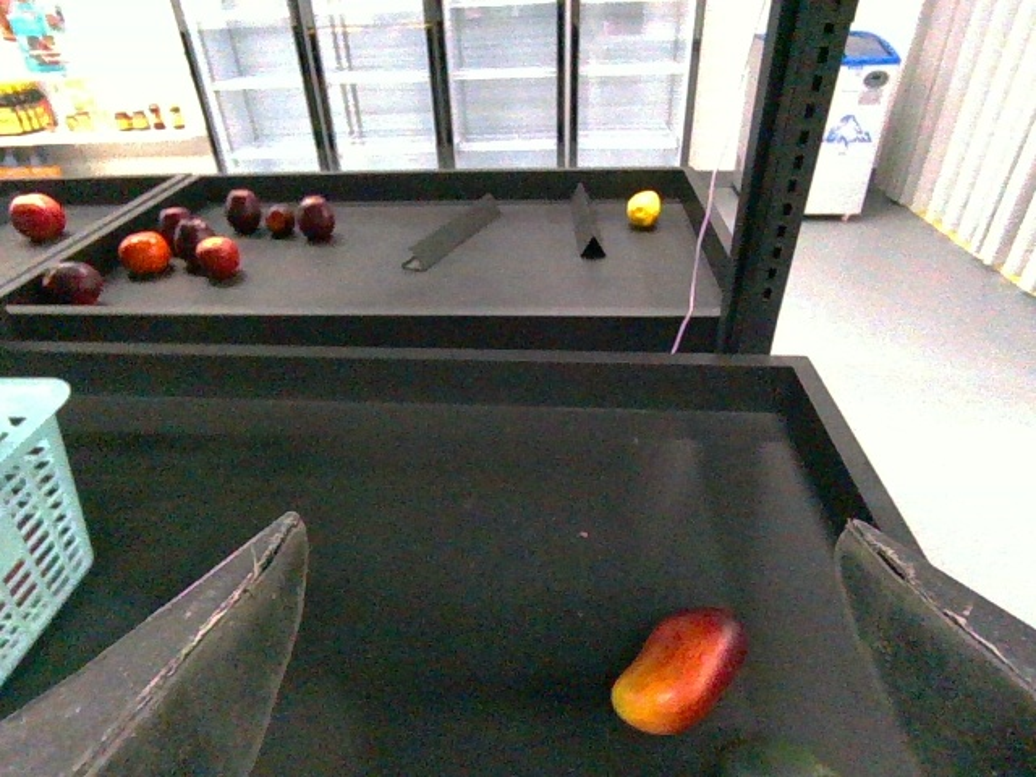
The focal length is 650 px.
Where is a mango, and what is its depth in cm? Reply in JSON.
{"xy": [680, 669], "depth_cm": 46.0}
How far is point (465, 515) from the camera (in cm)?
66.5
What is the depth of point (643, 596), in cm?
57.2
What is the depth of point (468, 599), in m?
0.575
